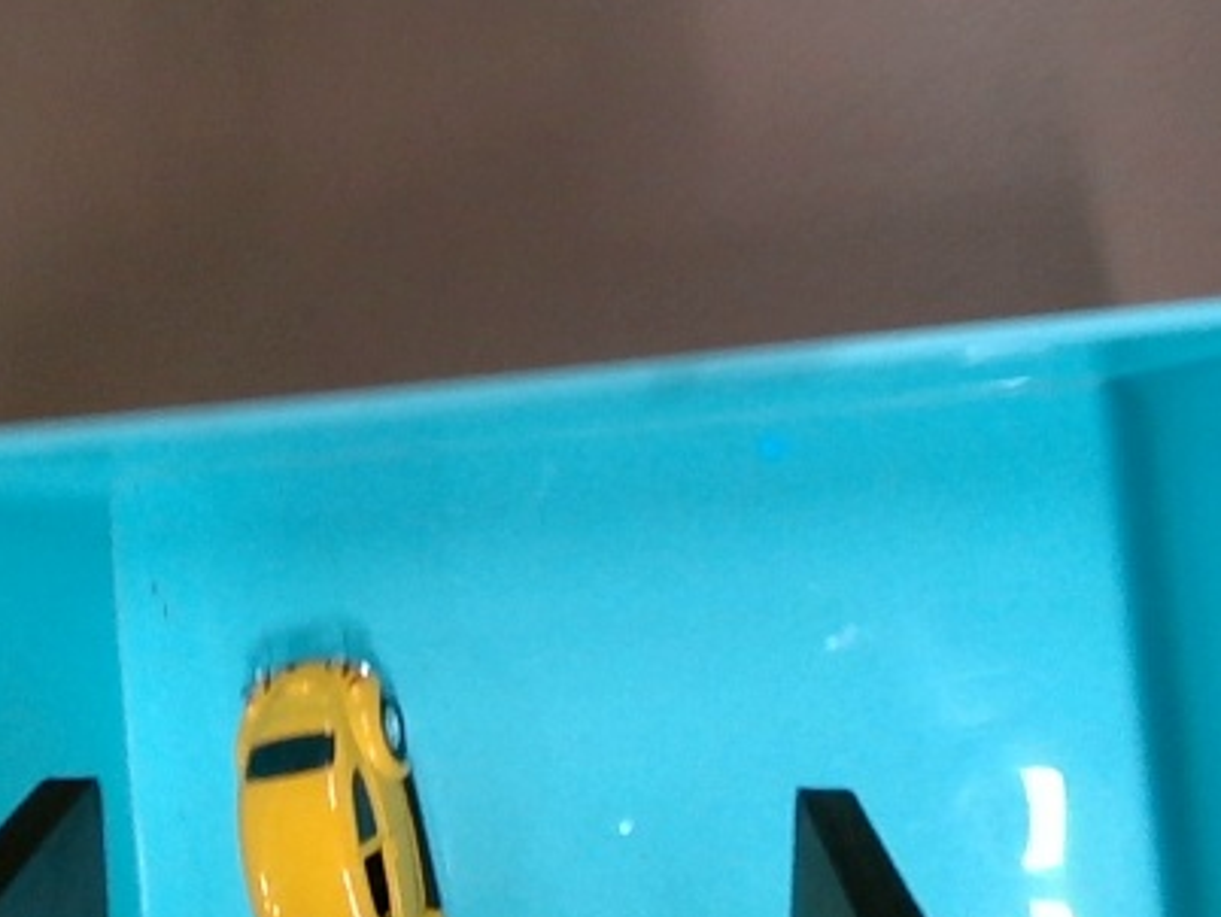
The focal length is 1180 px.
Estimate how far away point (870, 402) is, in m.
0.318
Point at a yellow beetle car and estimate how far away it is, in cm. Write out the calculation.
Location: (341, 888)
Edge pixels: (244, 877), (424, 833)
Size in the image = √((424 − 244)² + (877 − 833)²) = 185 px
Actual size ≈ 5.0 cm
Depth = focal length × actual size / size in the image = 1180 × 5.0 / 185 = 31.9 cm
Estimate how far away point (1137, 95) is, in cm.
30.9
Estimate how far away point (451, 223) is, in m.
0.348
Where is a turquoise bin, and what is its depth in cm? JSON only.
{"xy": [1046, 584], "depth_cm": 30.9}
